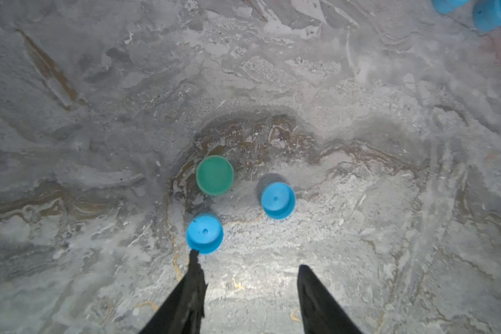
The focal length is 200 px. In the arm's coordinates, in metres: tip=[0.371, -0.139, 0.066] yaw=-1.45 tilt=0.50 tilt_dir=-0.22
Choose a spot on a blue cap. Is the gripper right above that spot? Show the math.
Blue cap: pixel (205, 231)
Spot straight below the gripper: (237, 236)
Gap right in the picture ≈ -0.023 m
Gap up in the picture ≈ 0.006 m
Picture right, in the arm's axes = (cos(yaw), sin(yaw)) = (cos(-1.45), sin(-1.45)) = (0.121, -0.993)
Picture up, in the arm's axes = (-sin(yaw), cos(yaw)) = (0.993, 0.121)
Move = gap right × picture right + gap up × picture up = -0.023 × (0.121, -0.993) + 0.006 × (0.993, 0.121) = (0.003, 0.024) m
Goal = tip + move = (0.371, -0.139) + (0.003, 0.024) = (0.374, -0.115) m
Length of the move = √(0.003² + 0.024²) = 0.024 m
Lined up (within 0.02 m)? 0.024 ≥ 0.02, so no
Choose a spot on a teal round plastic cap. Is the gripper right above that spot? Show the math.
Teal round plastic cap: pixel (214, 171)
Spot straight below the gripper: (237, 236)
Gap right in the picture ≈ -0.017 m
Gap up in the picture ≈ 0.046 m
Picture right, in the arm's axes = (cos(yaw), sin(yaw)) = (cos(-1.45), sin(-1.45)) = (0.121, -0.993)
Picture up, in the arm's axes = (-sin(yaw), cos(yaw)) = (0.993, 0.121)
Move = gap right × picture right + gap up × picture up = -0.017 × (0.121, -0.993) + 0.046 × (0.993, 0.121) = (0.044, 0.022) m
Goal = tip + move = (0.371, -0.139) + (0.044, 0.022) = (0.415, -0.117) m
Length of the move = √(0.044² + 0.022²) = 0.049 m
Lined up (within 0.02 m)? 0.049 ≥ 0.02, so no
